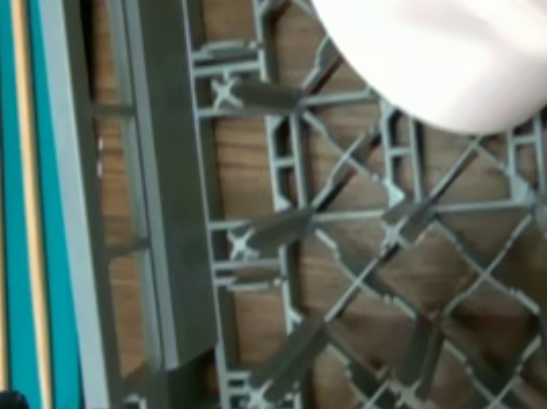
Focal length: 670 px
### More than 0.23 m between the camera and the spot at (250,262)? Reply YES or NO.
YES

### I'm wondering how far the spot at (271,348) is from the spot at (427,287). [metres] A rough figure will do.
0.08

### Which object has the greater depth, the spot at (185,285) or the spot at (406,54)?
spot at (185,285)

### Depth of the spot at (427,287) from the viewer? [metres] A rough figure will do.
0.30

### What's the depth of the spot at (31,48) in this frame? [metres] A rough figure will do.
0.35

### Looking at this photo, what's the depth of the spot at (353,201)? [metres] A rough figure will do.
0.30

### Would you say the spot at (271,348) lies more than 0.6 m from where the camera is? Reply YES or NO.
NO

